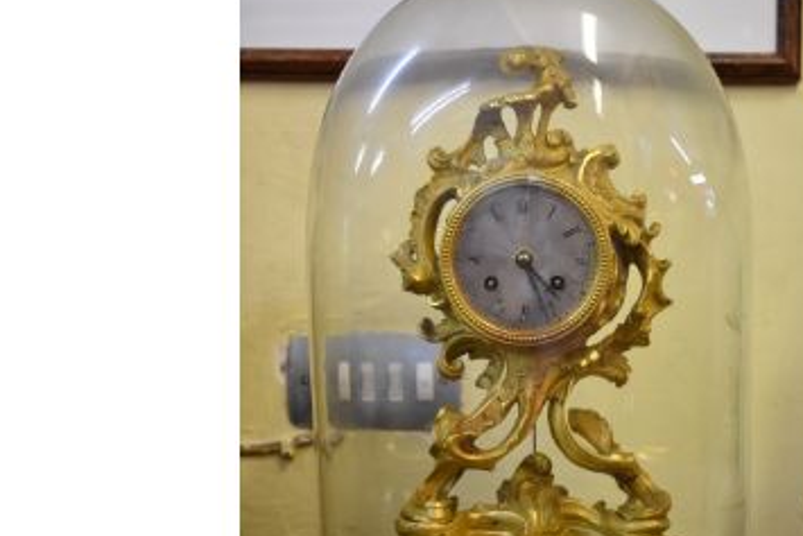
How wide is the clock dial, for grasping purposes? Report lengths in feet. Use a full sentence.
To grasp the clock dial, the gripper must open about 0.3 feet.

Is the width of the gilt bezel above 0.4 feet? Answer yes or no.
no

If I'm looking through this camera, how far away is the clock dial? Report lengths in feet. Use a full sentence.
The clock dial is at a depth of 4.1 feet.

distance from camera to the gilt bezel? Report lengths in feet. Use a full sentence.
The distance between the lens and the gilt bezel is 4.1 feet.

